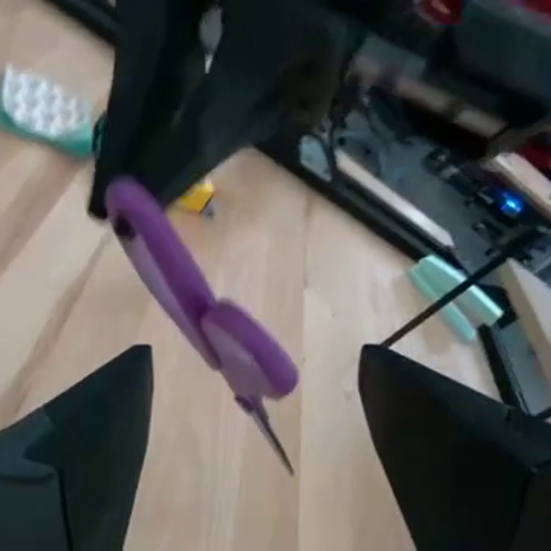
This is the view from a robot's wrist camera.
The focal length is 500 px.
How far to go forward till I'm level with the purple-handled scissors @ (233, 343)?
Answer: 2.0 centimetres.
